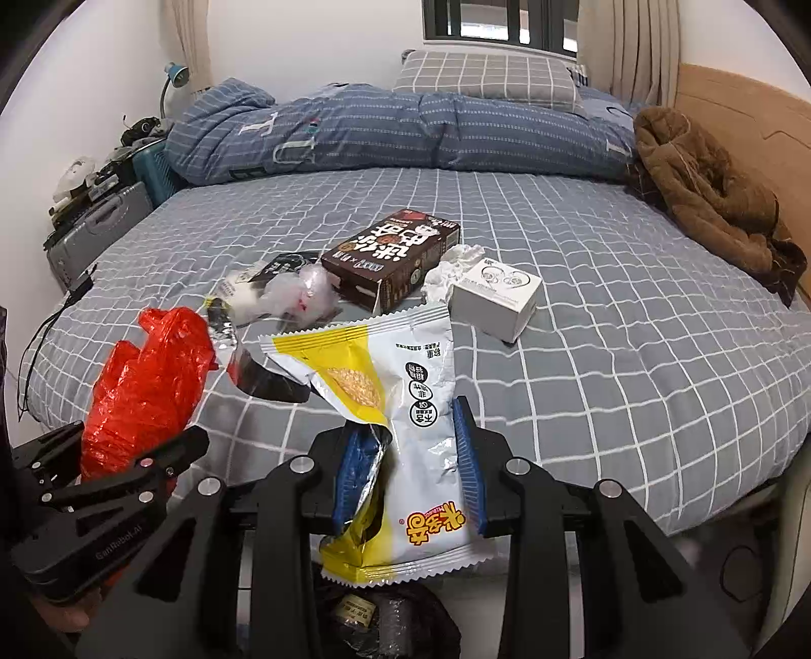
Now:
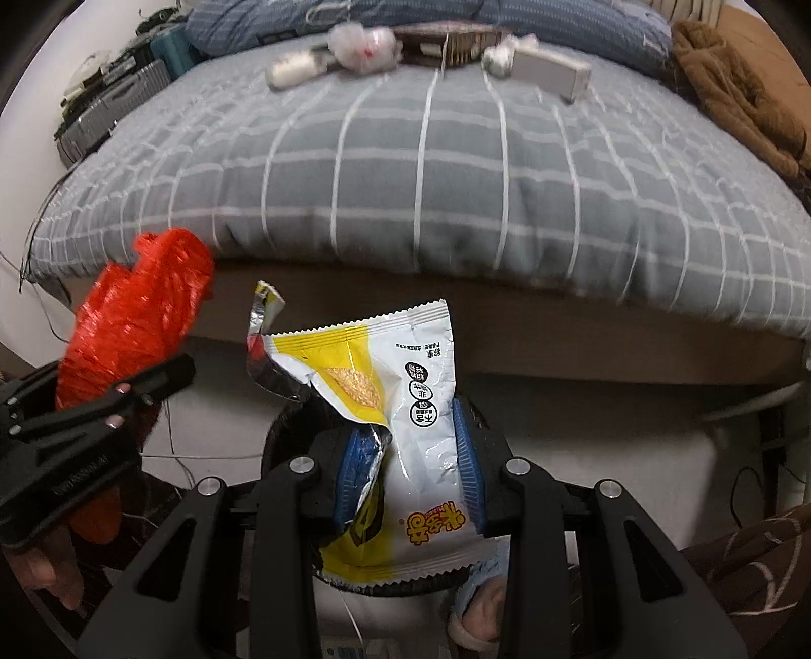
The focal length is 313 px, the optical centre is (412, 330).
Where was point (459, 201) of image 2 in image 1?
hidden
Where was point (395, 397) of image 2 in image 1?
moved
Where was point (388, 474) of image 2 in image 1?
moved
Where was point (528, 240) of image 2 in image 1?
hidden
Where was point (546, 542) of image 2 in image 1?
on the gripper
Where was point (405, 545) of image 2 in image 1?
moved
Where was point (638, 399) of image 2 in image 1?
hidden
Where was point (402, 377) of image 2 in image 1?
moved
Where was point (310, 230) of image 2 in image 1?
hidden
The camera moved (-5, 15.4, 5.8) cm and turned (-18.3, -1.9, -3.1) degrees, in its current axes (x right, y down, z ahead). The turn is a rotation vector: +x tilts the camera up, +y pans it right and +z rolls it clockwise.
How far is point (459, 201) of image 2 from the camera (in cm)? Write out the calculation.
Same point in image 1: hidden, so can't triangulate
Depth by eye ≈ 15.8 cm
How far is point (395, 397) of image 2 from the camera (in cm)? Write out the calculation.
Same point in image 1: it moved, so can't triangulate
Depth by eye ≈ 11.0 cm
